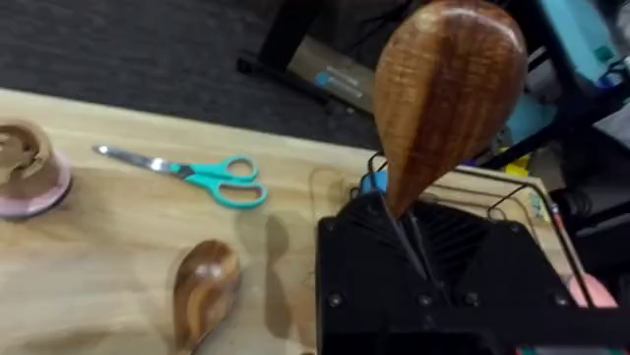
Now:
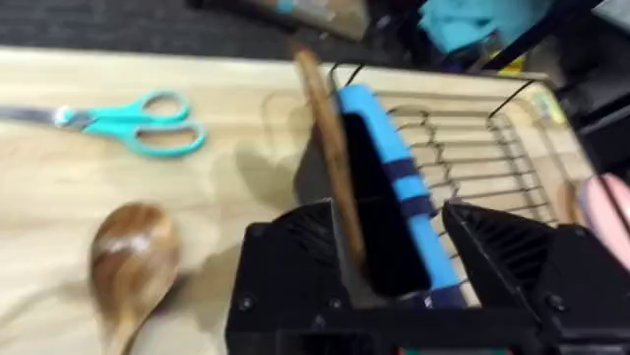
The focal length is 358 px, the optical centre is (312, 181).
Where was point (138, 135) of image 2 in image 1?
[220, 188]
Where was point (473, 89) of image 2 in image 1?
[479, 184]
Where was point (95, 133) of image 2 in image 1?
[191, 183]
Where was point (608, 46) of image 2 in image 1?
[608, 157]
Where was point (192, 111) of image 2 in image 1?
[259, 175]
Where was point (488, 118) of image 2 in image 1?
[488, 211]
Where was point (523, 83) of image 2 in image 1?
[518, 186]
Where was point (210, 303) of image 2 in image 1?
[255, 329]
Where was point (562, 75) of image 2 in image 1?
[564, 176]
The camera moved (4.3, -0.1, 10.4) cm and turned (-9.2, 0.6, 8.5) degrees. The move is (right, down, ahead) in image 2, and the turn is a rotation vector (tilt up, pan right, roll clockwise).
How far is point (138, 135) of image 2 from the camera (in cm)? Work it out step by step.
Match in image 1: (220, 188)
Lens distortion: small
Without the rotation = (220, 188) rotated by (9.2, -0.6, -8.5) degrees = (213, 144)
Shift in x = 213 − 138 = 75 px
Pixels from centre = 213 − 312 = -99 px
Depth = (focal length × move right − pixels from centre × move ahead) / shift = (358 × 4.3 − (-99) × 10.4) / 75 = (1539.4 − (-1029.6)) / 75 = 2569 / 75 = 34.3 cm
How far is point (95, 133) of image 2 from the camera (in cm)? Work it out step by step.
Match in image 1: (191, 183)
Lens distortion: small
Without the rotation = (191, 183) rotated by (9.2, -0.6, -8.5) degrees = (183, 144)
Shift in x = 183 − 95 = 88 px
Pixels from centre = 183 − 312 = -129 px
Depth = (focal length × move right − pixels from centre × move ahead) / shift = (358 × 4.3 − (-129) × 10.4) / 88 = (1539.4 − (-1341.6)) / 88 = 2881 / 88 = 32.7 cm
